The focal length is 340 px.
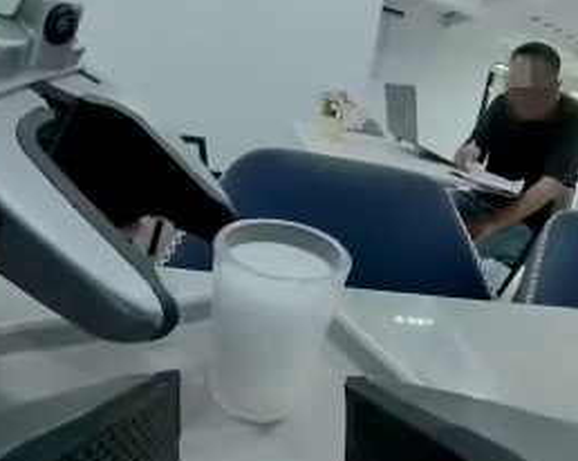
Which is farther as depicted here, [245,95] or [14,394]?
[245,95]

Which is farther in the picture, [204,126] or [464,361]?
[204,126]

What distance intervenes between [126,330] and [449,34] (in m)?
6.304

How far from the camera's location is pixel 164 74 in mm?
2436

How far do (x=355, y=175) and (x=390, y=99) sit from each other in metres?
1.106

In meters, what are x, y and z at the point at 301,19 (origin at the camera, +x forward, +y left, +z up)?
(2.396, -0.122, 1.676)

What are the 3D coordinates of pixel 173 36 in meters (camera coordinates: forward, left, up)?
(2.315, 0.891, 1.527)

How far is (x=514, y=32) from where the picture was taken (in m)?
4.287

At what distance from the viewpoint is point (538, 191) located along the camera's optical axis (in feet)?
3.685

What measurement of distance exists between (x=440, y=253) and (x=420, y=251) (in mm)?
30

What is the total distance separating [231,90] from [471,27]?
473.0 centimetres

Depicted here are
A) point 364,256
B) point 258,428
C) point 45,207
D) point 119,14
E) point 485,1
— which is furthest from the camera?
point 485,1

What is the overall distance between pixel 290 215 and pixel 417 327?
0.627 ft

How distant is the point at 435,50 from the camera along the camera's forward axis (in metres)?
4.898

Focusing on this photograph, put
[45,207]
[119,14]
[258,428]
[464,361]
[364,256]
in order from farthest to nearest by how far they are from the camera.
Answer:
[119,14]
[364,256]
[464,361]
[258,428]
[45,207]

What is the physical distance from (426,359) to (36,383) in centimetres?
24.7

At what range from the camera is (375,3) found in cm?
242.1

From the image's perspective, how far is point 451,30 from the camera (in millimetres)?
4766

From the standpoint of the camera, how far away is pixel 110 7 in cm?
213.9

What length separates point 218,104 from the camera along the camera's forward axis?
261.1 cm

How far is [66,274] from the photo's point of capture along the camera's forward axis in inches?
4.14

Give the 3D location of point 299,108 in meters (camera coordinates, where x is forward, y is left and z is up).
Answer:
(2.738, -0.095, 1.028)

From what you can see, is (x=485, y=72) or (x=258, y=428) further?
(x=485, y=72)
